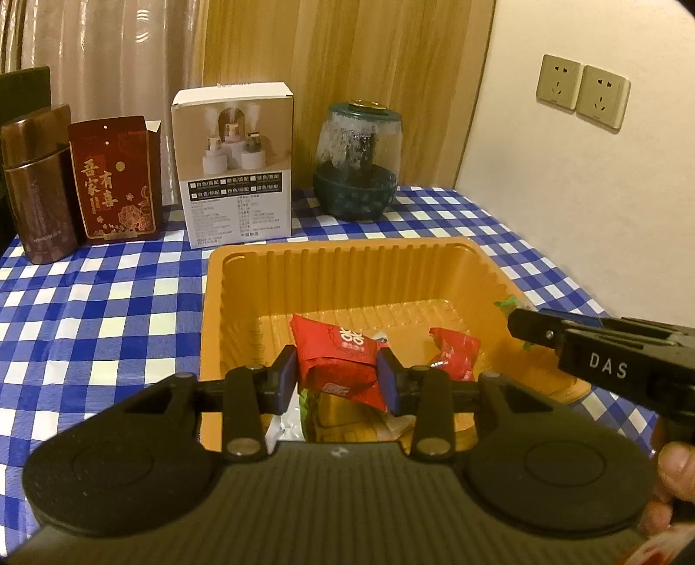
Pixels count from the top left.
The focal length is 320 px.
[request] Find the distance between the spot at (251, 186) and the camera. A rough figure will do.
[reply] About 35 cm.
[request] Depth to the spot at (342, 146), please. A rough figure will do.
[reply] The camera is 40 cm from the spot at (342, 146).
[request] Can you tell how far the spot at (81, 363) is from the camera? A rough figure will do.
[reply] 21 cm.
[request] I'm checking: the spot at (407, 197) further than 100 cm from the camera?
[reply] no
